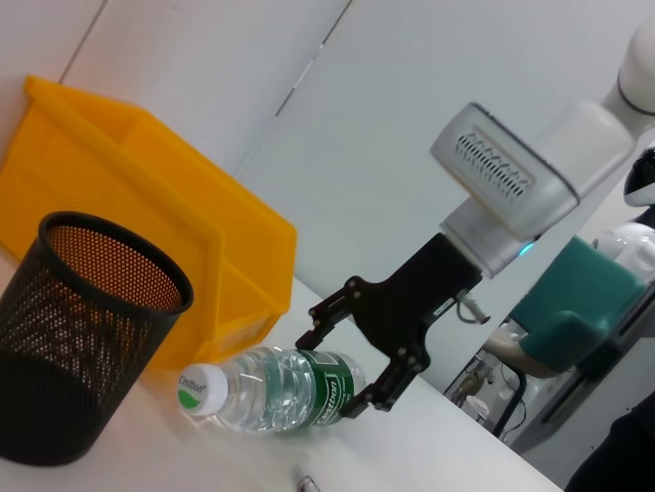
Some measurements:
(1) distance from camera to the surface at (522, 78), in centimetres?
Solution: Maybe 74.1 centimetres.
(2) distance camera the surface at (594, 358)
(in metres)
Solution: Around 1.944 metres.
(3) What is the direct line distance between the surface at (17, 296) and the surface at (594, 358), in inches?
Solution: About 76.8 inches apart.
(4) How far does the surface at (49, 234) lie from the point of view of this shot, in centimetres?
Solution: 31.2 centimetres or so.
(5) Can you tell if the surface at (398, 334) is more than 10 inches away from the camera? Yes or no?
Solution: yes
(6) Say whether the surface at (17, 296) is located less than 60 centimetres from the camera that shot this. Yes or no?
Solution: yes
